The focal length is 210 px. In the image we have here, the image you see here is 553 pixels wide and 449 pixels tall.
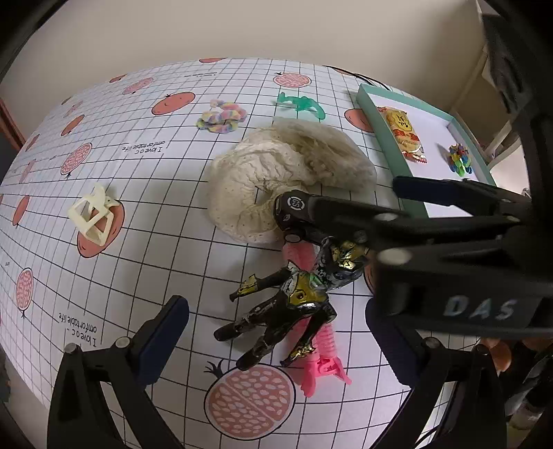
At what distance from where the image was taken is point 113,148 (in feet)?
0.685

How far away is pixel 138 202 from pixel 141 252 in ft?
0.180

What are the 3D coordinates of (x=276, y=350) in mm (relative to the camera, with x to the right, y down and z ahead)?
(0, 80, 136)

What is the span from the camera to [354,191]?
0.195 m

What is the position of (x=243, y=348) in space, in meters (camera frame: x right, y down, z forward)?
(-0.023, 0.079, 0.135)

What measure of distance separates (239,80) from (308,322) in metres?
0.363

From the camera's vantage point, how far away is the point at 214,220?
0.159 metres

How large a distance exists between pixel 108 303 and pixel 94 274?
3.4 cm

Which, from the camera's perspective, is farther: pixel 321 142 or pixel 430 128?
pixel 430 128

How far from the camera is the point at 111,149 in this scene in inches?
8.20

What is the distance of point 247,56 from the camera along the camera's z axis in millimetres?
336

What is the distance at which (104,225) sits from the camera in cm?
16.3

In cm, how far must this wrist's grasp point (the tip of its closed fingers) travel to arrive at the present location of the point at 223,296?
4.4

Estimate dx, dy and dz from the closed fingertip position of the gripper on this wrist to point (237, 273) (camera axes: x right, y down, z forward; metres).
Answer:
(-0.028, -0.008, 0.027)

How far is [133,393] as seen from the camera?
39mm

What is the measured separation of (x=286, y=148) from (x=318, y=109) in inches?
5.09

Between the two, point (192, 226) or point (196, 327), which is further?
point (192, 226)

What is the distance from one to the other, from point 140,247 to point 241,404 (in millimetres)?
152

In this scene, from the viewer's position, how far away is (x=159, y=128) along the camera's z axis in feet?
0.732

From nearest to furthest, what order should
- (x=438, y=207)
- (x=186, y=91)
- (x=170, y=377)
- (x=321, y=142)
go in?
(x=170, y=377) < (x=321, y=142) < (x=438, y=207) < (x=186, y=91)

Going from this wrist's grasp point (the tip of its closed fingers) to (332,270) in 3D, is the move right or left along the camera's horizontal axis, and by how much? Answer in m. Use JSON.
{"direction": "right", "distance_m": 0.028}

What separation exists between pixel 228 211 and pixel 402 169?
0.596 feet

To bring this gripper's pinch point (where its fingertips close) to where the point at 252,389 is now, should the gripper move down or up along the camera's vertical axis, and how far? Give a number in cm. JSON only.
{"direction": "down", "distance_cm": 7.3}

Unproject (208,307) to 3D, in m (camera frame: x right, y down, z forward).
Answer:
(-0.049, 0.051, 0.145)

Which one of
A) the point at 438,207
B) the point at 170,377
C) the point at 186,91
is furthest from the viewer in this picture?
the point at 186,91

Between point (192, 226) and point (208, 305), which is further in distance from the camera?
point (192, 226)

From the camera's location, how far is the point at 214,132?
0.219m
